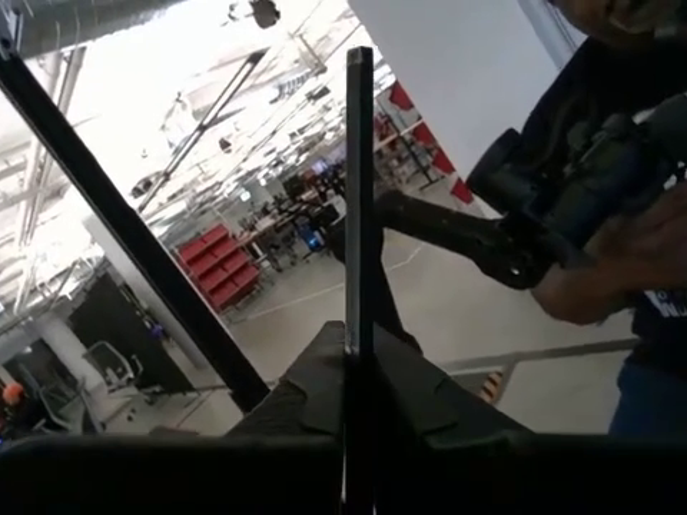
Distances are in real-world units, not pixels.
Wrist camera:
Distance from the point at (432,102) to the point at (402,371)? Straight line: 11.6 ft.
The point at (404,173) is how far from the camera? Estimated at 16.1 ft.
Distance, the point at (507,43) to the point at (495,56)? Looks like 0.3 ft.
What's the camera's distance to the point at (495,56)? 9.8 ft or so.
